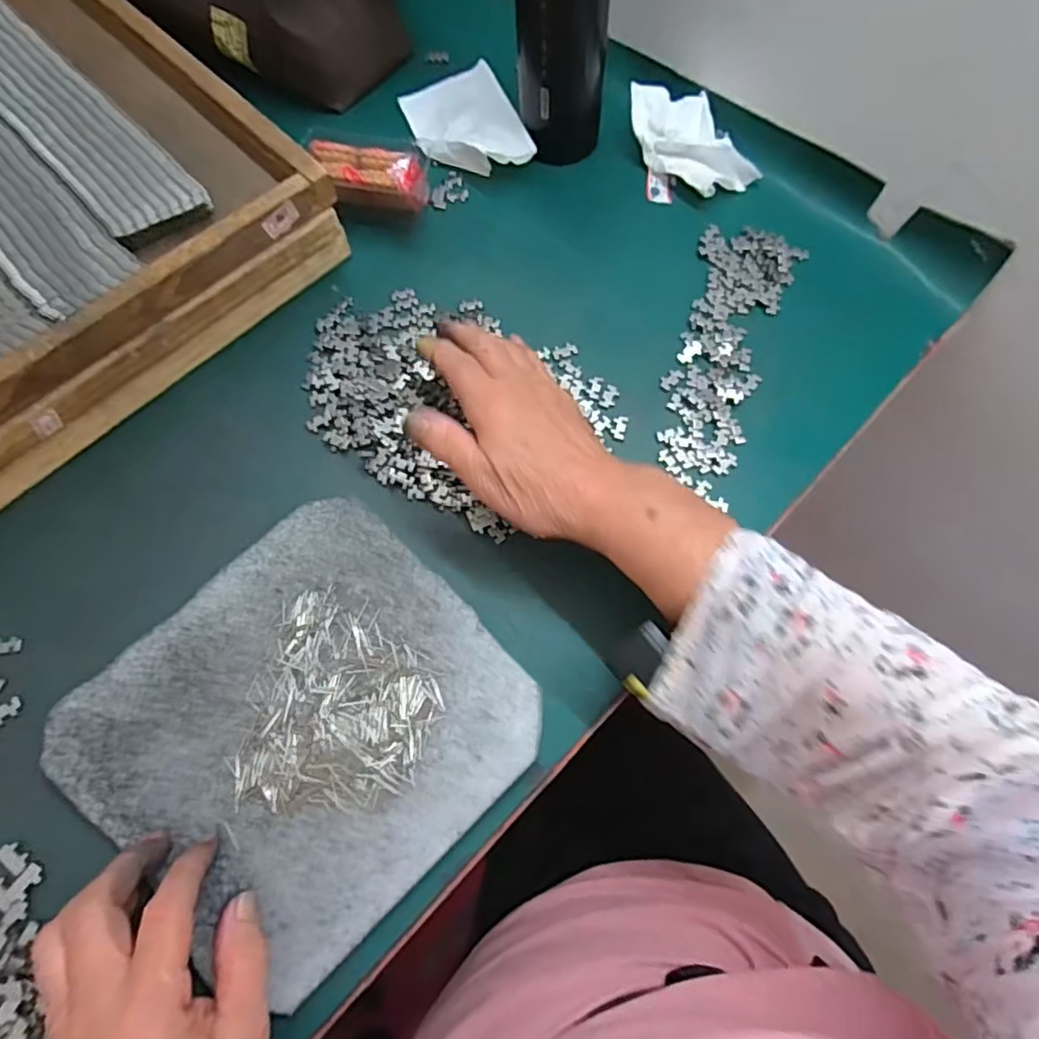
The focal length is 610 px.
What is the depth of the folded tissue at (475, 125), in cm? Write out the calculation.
Edge pixels: (444, 79), (489, 177)
Actual span ≈ 8.8 cm
Span in pixels = √((489 − 444)² + (177 − 79)²) = 108 px
Distance = focal length × actual span ÷ span in pixels = 610 × 8.8 ÷ 108 = 49.7 cm
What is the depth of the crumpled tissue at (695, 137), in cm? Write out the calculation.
Edge pixels: (633, 82), (713, 196)
Actual span ≈ 10.9 cm
Span in pixels = √((713 − 633)² + (196 − 82)²) = 139 px
Distance = focal length × actual span ÷ span in pixels = 610 × 10.9 ÷ 139 = 47.8 cm
